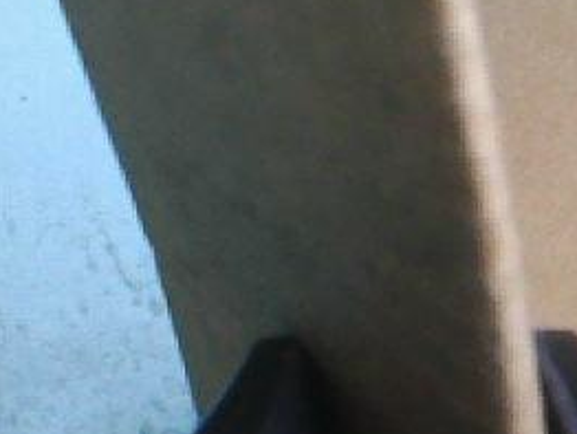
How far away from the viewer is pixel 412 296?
9.3 cm

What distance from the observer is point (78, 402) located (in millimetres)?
385

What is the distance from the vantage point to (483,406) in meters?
0.091

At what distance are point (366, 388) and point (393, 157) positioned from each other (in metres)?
0.030

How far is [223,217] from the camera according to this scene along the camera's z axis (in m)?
0.124

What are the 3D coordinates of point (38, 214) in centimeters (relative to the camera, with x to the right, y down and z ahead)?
(-9.0, -0.1, 41.3)

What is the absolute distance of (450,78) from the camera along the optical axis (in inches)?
3.04

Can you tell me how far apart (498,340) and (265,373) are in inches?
1.13

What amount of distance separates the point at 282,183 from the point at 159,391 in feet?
0.963

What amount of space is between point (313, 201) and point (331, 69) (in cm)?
1.7

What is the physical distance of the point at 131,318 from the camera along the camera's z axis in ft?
1.315

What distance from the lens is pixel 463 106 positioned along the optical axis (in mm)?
78

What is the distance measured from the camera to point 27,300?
39.8 cm

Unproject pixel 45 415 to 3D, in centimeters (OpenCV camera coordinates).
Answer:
(-8.0, 6.5, 38.2)

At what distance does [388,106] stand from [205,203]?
0.046 metres

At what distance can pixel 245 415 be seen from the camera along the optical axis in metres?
0.100

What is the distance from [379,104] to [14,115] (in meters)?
0.364

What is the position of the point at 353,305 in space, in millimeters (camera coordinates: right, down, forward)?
(6, 8, 104)
